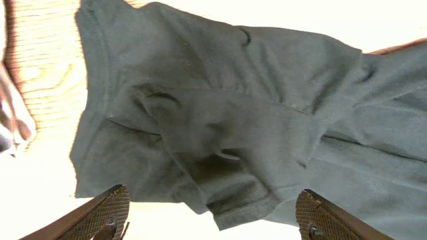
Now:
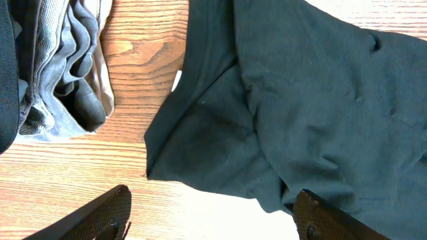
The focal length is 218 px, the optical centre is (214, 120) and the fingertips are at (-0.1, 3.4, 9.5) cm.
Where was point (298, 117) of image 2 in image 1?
[195, 116]
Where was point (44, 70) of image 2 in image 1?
out of view
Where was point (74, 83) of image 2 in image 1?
out of view
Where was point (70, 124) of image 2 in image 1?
out of view
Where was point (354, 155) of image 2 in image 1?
[253, 146]
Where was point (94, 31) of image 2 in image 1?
out of view
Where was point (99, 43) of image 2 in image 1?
[7, 73]
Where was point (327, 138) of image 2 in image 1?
[226, 132]
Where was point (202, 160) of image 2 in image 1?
[121, 171]
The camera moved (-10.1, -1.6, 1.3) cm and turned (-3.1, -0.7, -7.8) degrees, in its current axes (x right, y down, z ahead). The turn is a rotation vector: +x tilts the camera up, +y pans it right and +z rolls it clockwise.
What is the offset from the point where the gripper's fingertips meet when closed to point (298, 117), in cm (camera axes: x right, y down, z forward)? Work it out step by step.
In image 1: (195, 116)
Lens distortion: small
Corrected for the turn = (195, 116) rotated by (3.1, 0.7, 7.8) degrees = (199, 102)
Disparity in x = 199 - 298 = -99 px
Pixels from centre = 199 - 214 = -15 px
Depth = (focal length * move right - pixels from centre * move ahead) / disparity = (218 * (-10.1) - (-15) * 1.3) / (-99) = (-2201.8 - (-19.5)) / (-99) = -2182.3 / (-99) = 22.0 cm
Right of the camera = (x - centre x) * depth / focal length = (298 - 214) * 22.0 / 218 = 8.5 cm
Down from the camera = (y - centre y) * depth / focal length = (117 - 120) * 22.0 / 218 = -0.3 cm
From the fingertips = (right, down, depth) - fingertips = (8.5, -0.3, 22.0) - (-0.1, 3.4, 9.5) = (8.6, -3.7, 12.5) cm
Between the fingers? no
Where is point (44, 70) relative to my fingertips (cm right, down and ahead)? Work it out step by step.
In image 1: out of view, so can't triangulate
Estimated depth ~ 17.9 cm
Right of the camera ~ -14.2 cm
Down from the camera ~ -4.2 cm
From the fingertips = (right, down, depth) - fingertips = (-14.2, -4.2, 17.9) - (-0.1, 3.4, 9.5) = (-14.1, -7.6, 8.4) cm
Between the fingers? no
